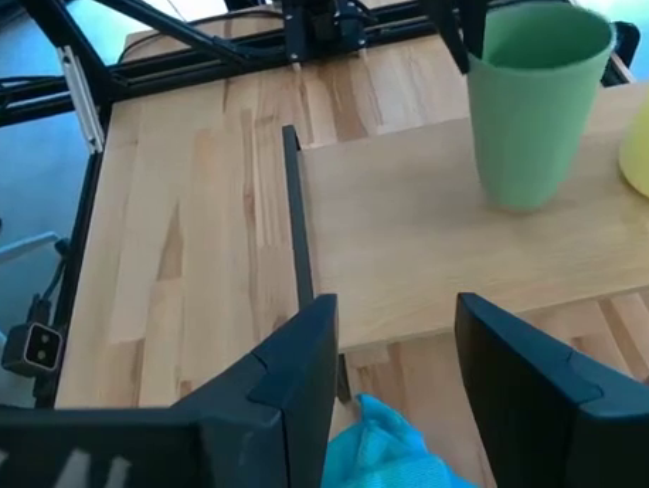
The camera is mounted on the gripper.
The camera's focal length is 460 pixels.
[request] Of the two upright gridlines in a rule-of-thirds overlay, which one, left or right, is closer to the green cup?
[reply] right
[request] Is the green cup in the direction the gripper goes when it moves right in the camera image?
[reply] yes
